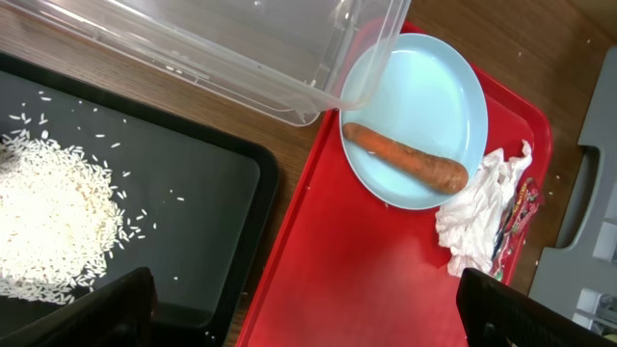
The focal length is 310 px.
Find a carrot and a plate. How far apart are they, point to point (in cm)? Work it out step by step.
Carrot: pixel (440, 173), depth ≈ 31.8 cm
Plate: pixel (425, 111), depth ≈ 35.0 cm
Offset across the image ≈ 6.9 cm
Depth offset = 35.0 − 31.8 = 3.2 cm
Total distance = √(offset across the image² + depth offset²) = √(6.9² + 3.2²) = 7.6 cm
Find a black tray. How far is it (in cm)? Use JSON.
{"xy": [180, 157], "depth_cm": 27.8}
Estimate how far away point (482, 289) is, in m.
0.08
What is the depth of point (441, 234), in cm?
32.8
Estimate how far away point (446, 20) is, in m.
0.36
